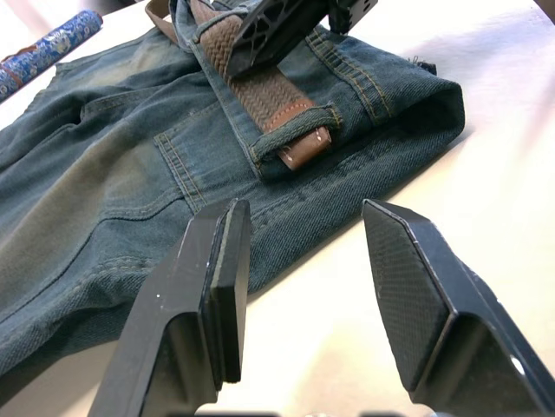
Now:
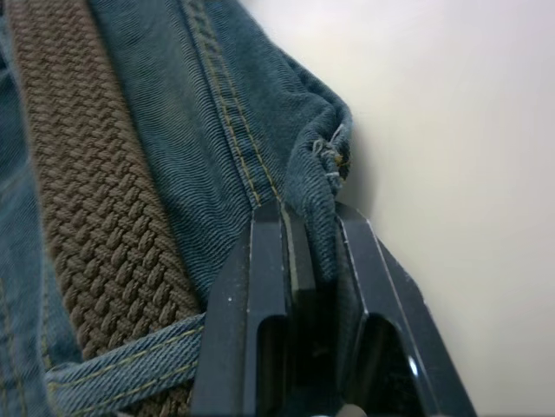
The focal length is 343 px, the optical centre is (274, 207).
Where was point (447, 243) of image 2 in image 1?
[361, 248]
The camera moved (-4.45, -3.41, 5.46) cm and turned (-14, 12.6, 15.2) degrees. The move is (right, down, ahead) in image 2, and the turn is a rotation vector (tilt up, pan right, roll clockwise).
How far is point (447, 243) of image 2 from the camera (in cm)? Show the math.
In image 1: (361, 248)
Lens distortion: small
Corrected for the turn = (361, 248) rotated by (14, -12.6, -15.2) degrees = (281, 151)
Parallax in x = 281 - 447 = -166 px
Pixels from centre = 281 - 274 = 7 px
Depth = (focal length · move right - pixels from centre · move ahead) / parallax = (343 · (-4.45) - 7 · 5.46) / (-166) = (-1526.35 - 38.22) / (-166) = -1564.57 / (-166) = 9.4 cm
